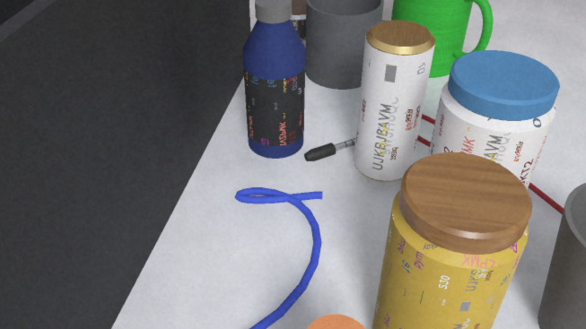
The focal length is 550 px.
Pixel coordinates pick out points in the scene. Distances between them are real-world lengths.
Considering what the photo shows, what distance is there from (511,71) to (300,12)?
37.4 cm

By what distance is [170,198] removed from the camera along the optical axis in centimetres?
45.2

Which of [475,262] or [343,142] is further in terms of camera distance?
[343,142]

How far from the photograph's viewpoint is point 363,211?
1.519ft

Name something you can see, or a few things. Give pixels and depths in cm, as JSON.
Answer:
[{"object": "can", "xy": [391, 98], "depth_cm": 43.0}, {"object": "plug", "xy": [327, 150], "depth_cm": 51.0}, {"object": "mug", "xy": [441, 2], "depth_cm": 56.9}]

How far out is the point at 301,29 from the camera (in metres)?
0.683

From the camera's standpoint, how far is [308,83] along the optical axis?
618mm

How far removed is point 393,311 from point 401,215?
2.55 inches

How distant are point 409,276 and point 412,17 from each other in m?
0.378

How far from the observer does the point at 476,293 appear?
0.916 ft

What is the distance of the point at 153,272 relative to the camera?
1.350 ft

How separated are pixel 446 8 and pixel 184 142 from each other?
31.1 cm

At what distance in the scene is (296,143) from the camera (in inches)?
20.30

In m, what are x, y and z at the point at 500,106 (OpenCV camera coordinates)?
(0.124, -0.035, 0.331)

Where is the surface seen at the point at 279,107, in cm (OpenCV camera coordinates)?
(-1.2, -5.0, 47.8)

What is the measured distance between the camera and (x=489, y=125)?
1.118ft
